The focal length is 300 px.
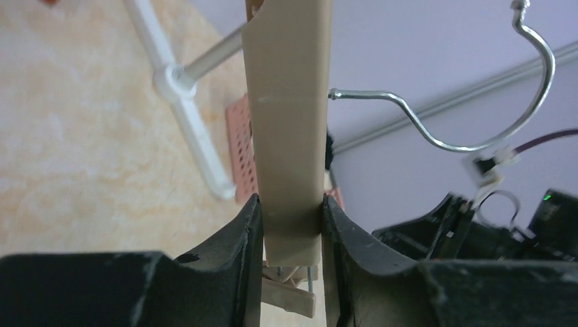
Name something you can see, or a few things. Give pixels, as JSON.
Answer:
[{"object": "beige clip hanger", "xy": [286, 102]}]

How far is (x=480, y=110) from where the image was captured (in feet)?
2.862

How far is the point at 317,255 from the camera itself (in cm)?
14.8

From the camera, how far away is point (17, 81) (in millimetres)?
267

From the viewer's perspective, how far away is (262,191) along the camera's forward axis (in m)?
0.127

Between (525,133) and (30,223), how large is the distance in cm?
101.9

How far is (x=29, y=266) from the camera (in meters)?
0.033

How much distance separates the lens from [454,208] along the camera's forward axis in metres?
0.344

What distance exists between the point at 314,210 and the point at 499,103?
0.953 m

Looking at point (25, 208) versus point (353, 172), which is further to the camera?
point (353, 172)

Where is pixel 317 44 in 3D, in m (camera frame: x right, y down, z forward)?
(0.008, -0.038, 0.095)

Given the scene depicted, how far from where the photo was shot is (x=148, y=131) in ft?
1.236

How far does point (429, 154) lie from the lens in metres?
0.895

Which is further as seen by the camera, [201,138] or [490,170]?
[201,138]

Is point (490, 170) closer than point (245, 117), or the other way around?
point (490, 170)

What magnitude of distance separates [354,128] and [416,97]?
0.215 meters

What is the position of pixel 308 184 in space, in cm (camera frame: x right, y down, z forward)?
(0.6, 0.9, 12.5)

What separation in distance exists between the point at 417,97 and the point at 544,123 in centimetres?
32.9
